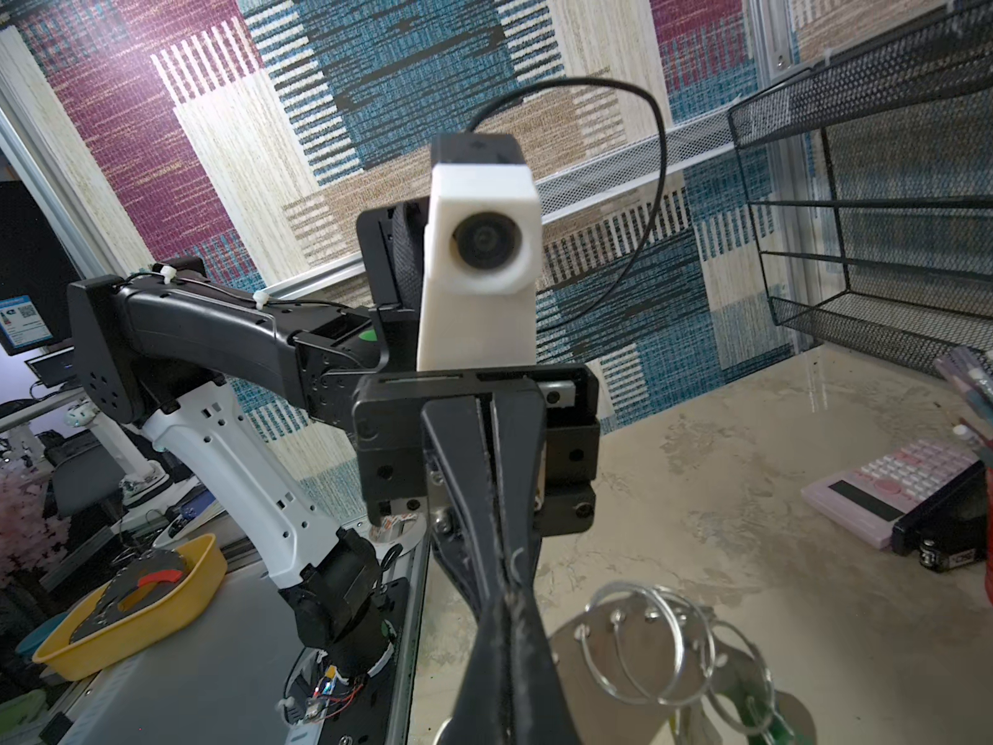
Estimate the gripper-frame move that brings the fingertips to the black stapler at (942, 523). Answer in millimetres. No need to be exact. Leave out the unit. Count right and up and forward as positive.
(363, -177, 191)
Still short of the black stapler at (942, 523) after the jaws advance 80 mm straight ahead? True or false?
True.
